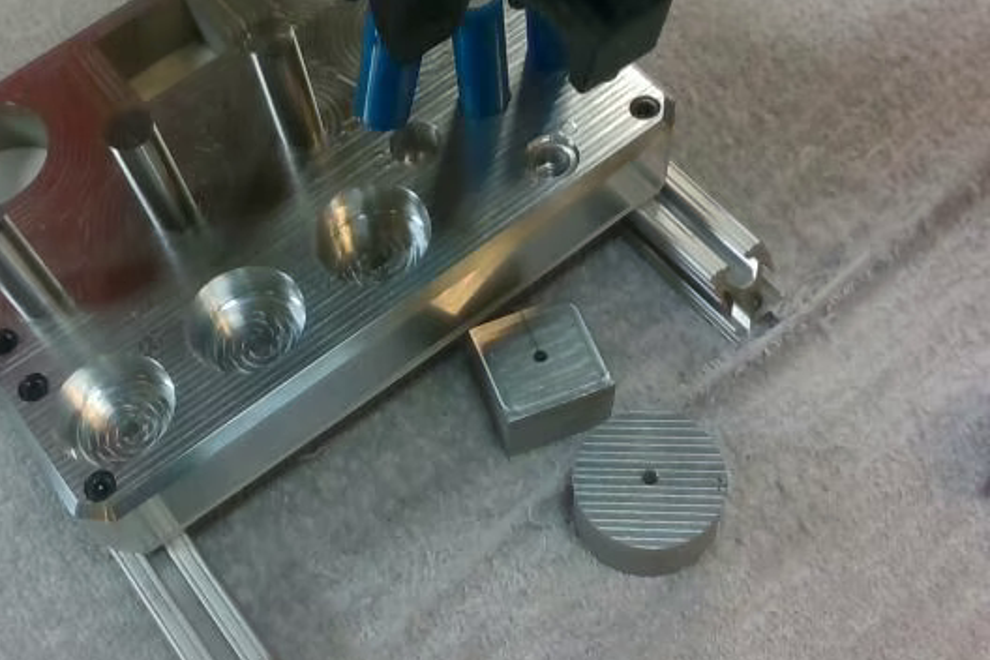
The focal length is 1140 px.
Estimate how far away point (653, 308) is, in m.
0.430
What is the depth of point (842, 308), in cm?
41.9
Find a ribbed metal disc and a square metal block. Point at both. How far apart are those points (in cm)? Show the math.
Ribbed metal disc: pixel (647, 490), depth ≈ 37.0 cm
Square metal block: pixel (540, 372), depth ≈ 39.2 cm
Gap across the image ≈ 5.1 cm
Depth gap = 39.2 − 37.0 = 2.2 cm
Straight-line distance = √(gap across the image² + depth gap²) = √(5.1² + 2.2²) = 5.6 cm
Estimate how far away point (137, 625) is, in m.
0.403
